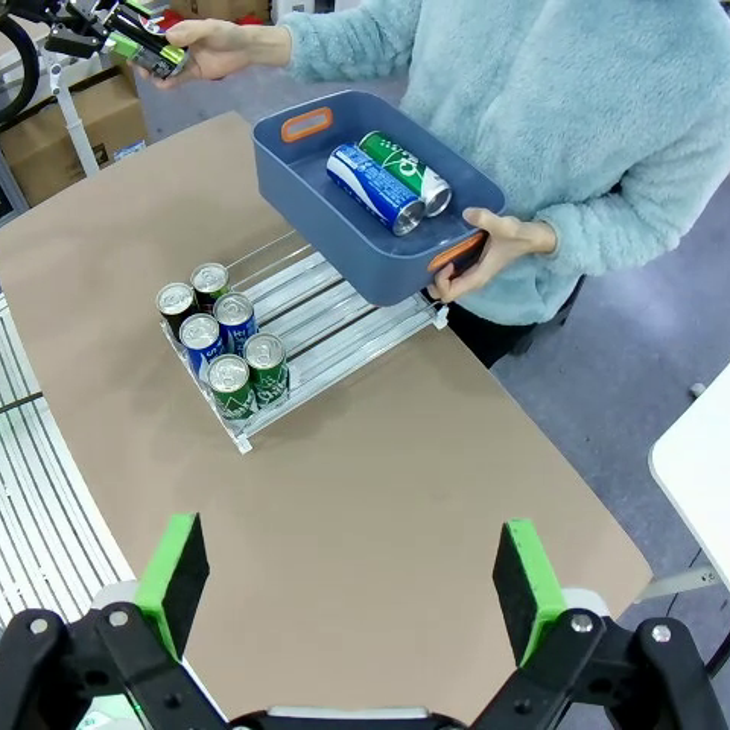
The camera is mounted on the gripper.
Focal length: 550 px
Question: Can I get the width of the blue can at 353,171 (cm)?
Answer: 5.0 cm

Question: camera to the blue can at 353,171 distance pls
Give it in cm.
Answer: 62.7 cm

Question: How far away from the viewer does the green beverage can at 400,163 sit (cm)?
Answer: 63.6 cm

